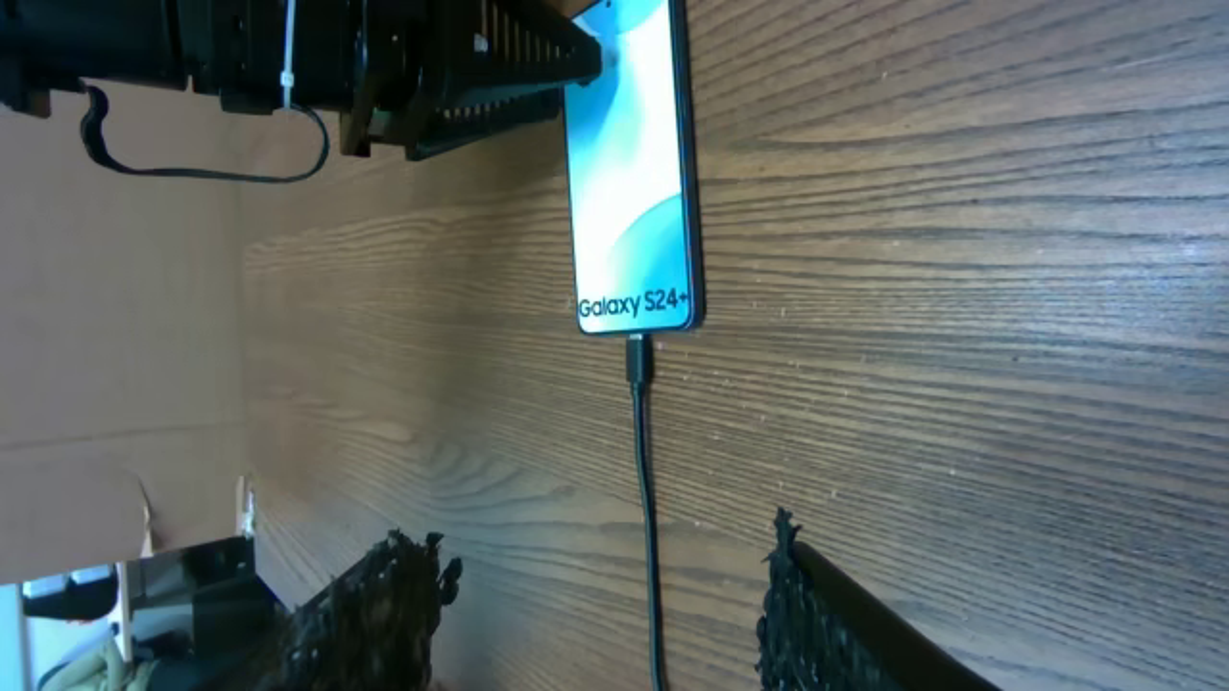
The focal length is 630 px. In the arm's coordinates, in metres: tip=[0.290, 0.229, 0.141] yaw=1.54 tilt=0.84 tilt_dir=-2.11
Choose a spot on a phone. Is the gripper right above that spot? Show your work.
Phone: at (638, 260)
Going straight down, the gripper lands at: (936, 431)
Offset right in the image ~ -0.124 m
Offset up in the image ~ 0.061 m
Image right, in the arm's axes = (cos(yaw), sin(yaw)) = (cos(1.54), sin(1.54)) = (0.031, 1.000)
Image up, in the arm's axes = (-sin(yaw), cos(yaw)) = (-1.000, 0.031)
Move = offset right * image right + offset up * image up = -0.124 * (0.031, 1.000) + 0.061 * (-1.000, 0.031) = (-0.065, -0.122) m
Goal = tip + move = (0.290, 0.229) + (-0.065, -0.122) = (0.225, 0.107) m
Distance to move = sqrt((-0.065)**2 + (-0.122)**2) = 0.138 m
Lined up (within 0.02 m)? 0.138 >= 0.02, so no
